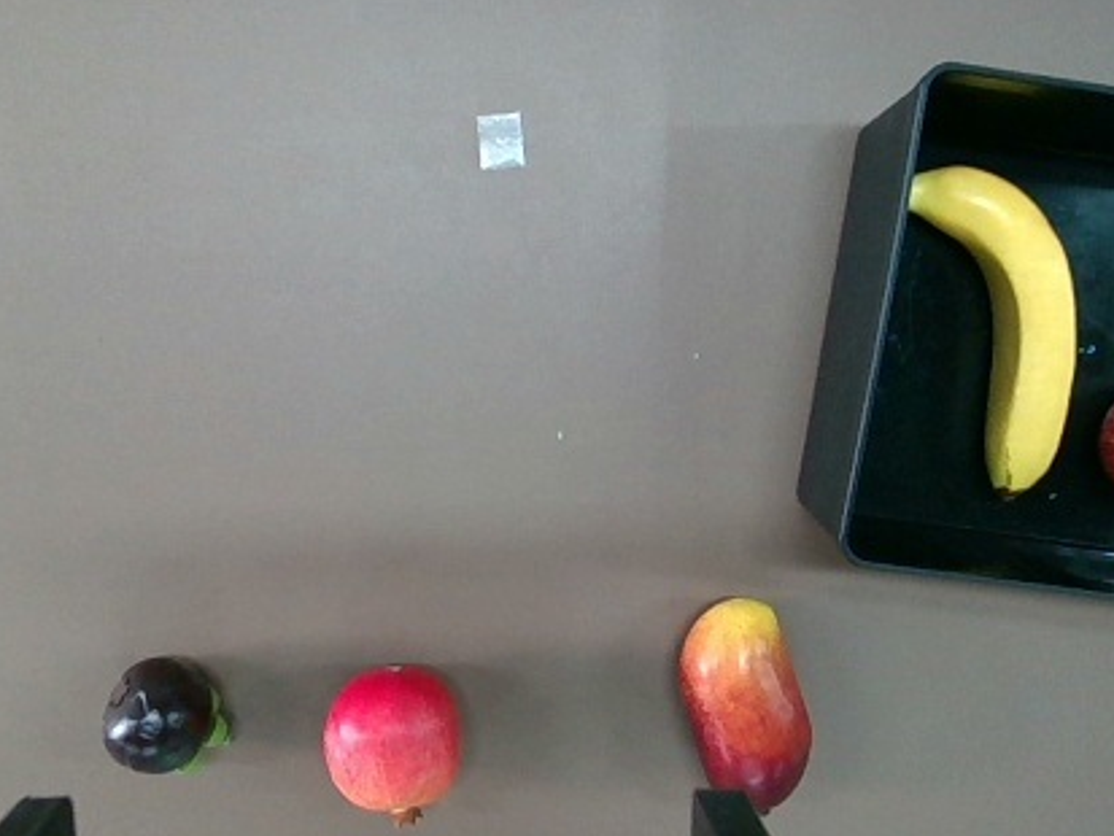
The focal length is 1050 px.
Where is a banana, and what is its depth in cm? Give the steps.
Pixel: (972, 206)
Edge pixels: (968, 167), (1054, 454)
Size in the image = √((1054 - 968)² + (454 - 167)²) = 300 px
Actual size ≈ 16.3 cm
Depth = focal length · actual size / size in the image = 1050 · 16.3 / 300 = 57.0 cm
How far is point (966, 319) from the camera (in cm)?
59.2
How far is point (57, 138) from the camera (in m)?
0.58
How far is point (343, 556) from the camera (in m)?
0.61
